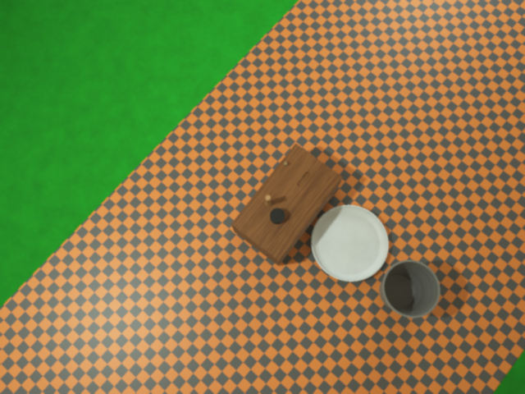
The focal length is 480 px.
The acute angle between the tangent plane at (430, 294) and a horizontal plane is 81 deg.
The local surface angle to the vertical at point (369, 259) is 90 deg.
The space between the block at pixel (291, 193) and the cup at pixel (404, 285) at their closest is 14 cm.
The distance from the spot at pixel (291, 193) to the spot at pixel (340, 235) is 13 cm.
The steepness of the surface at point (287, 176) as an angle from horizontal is 0 deg.
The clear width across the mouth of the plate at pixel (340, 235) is 13 cm.
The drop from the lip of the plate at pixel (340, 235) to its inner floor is 1 cm.
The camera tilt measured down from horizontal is 76 deg.
